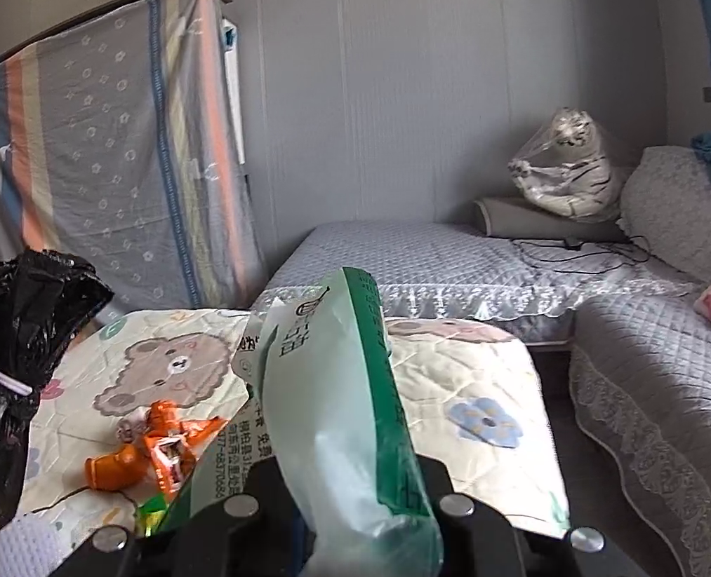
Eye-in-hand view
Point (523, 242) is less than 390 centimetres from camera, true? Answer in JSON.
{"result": true}
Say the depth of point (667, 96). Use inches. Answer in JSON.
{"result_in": 68.4}
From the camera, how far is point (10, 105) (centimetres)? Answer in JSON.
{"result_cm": 144.6}
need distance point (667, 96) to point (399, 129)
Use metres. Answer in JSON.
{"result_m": 1.552}
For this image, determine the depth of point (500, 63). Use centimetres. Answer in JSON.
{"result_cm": 181.4}
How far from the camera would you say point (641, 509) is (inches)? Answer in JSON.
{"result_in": 25.3}
